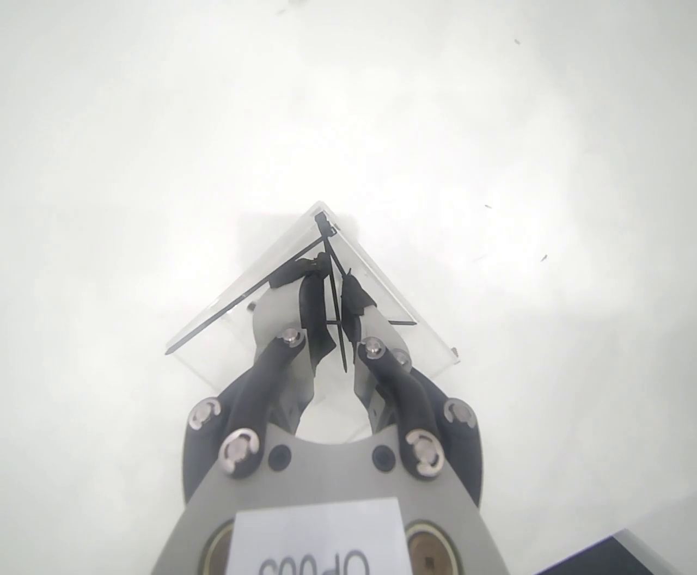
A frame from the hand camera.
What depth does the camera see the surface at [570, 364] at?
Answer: Roughly 0.159 metres.
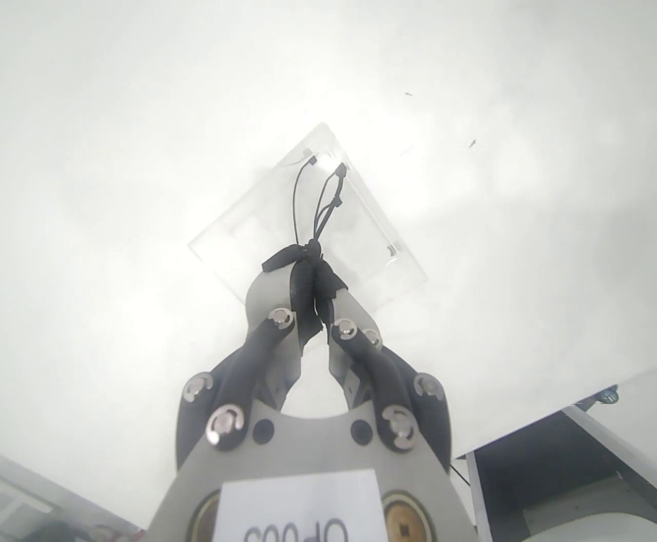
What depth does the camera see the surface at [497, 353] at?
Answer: Roughly 0.182 metres.
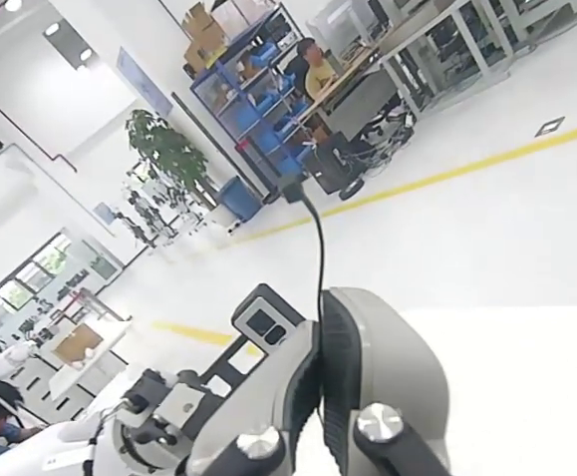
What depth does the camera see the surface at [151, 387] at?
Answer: Roughly 0.242 metres.
